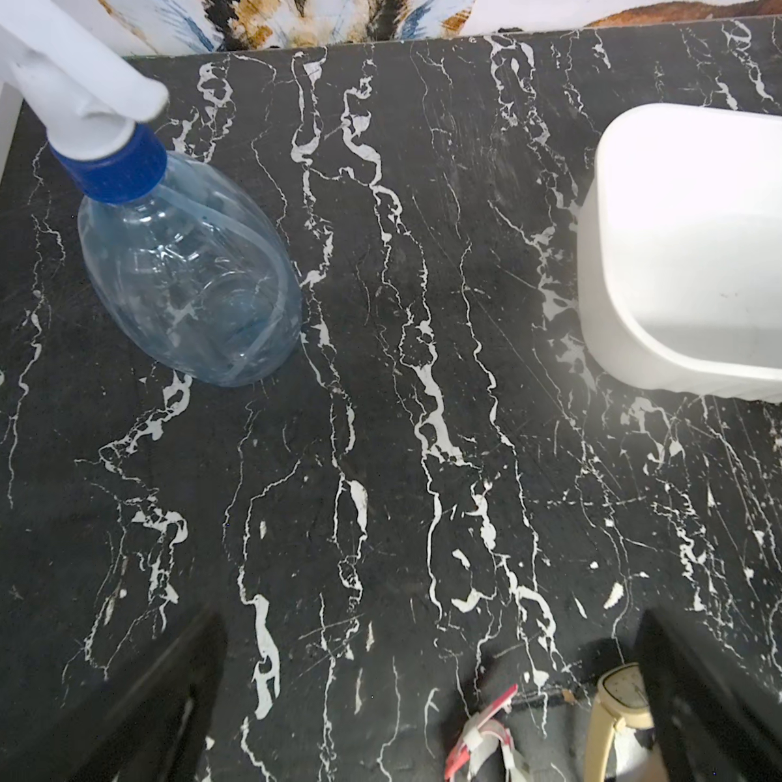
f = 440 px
Q: Which of the tan watch at x=622, y=707 or the spray bottle at x=188, y=262 would a right-to-left scan of the image pass over second?
A: the spray bottle
Q: If a vertical crop line were drawn between the tan watch at x=622, y=707 and the spray bottle at x=188, y=262, which side, left or right, should you keep to retain the tan watch at x=622, y=707?
A: right
Q: A scanner reads this picture one horizontal line at a time, beginning with the bottom line. Which of the spray bottle at x=188, y=262 or the tan watch at x=622, y=707 does it reach first?
A: the tan watch
